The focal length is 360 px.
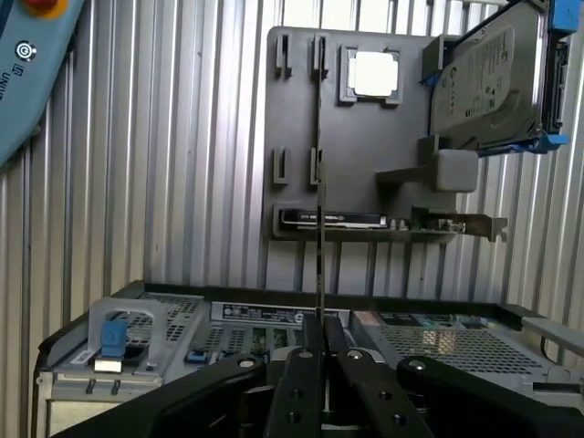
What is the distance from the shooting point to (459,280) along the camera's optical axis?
40.1cm

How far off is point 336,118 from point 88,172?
256 mm

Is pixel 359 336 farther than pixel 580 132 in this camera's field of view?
No

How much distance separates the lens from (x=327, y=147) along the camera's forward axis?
370 mm

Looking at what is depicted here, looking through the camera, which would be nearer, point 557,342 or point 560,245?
point 557,342

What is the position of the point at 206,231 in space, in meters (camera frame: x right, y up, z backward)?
(-0.088, -0.008, -0.372)

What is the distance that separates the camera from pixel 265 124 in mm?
367

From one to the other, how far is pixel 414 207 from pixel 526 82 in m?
0.158

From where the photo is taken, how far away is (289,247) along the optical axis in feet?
1.252

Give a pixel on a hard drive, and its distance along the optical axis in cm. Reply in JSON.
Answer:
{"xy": [489, 78], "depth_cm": 28.0}

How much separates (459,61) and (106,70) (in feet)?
1.106

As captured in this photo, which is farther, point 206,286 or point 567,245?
point 567,245

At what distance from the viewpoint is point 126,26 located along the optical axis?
352 mm

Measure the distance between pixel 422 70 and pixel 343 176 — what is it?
13.9 cm

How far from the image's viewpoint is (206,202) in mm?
371

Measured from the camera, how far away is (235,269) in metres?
0.378

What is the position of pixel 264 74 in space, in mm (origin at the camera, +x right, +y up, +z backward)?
(-28, 152, -366)

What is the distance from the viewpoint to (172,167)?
36.5cm
